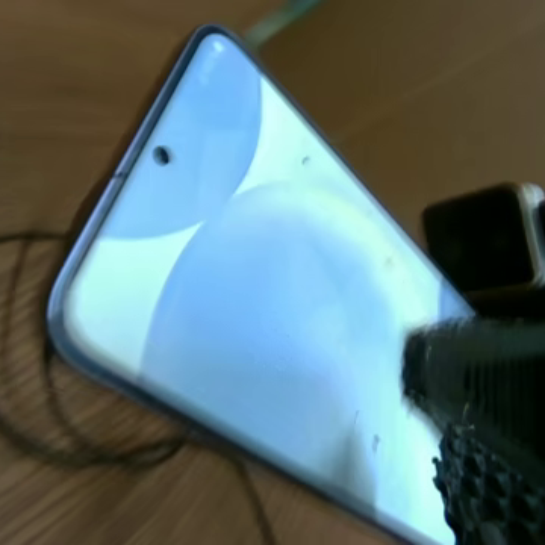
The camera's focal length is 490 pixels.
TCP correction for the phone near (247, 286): 0.8 cm right / 3.0 cm up
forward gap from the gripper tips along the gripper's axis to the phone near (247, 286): 1.1 cm
